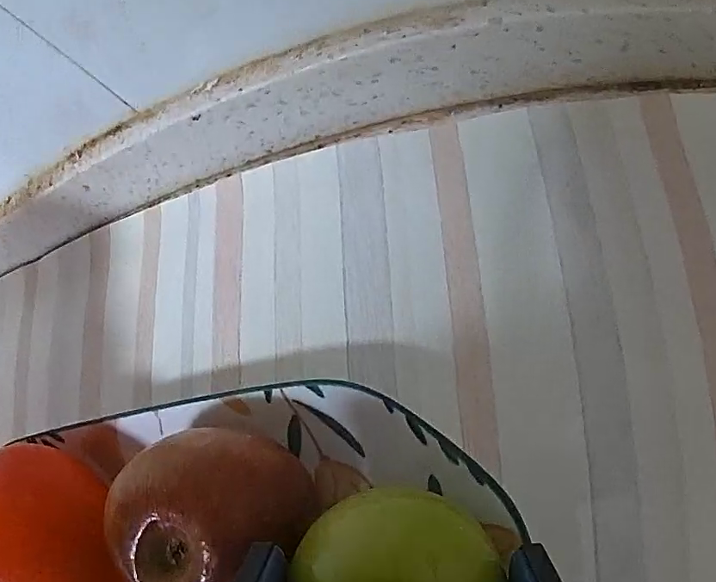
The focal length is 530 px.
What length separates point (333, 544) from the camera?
0.098 m

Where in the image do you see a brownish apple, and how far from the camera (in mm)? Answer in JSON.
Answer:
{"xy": [206, 515], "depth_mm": 117}

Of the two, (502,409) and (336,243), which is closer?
(502,409)

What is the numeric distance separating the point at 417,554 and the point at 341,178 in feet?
0.510

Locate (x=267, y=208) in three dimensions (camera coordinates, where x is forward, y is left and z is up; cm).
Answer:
(22.1, 3.8, 3.5)

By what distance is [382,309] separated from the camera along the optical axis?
18.8cm

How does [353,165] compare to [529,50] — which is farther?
[353,165]

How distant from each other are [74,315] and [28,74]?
127 mm

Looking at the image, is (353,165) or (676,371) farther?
(353,165)

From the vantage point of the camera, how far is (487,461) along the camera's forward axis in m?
0.158

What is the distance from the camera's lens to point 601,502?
14.1 cm

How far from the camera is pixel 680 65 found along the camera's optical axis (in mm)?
171

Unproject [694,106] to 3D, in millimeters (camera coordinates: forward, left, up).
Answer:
(174, -129, 82)

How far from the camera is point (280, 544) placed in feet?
0.400

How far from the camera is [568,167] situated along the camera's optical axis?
0.598ft

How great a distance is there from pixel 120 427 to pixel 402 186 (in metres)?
0.139

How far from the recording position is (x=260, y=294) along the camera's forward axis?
0.683ft

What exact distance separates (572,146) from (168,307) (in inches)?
6.96
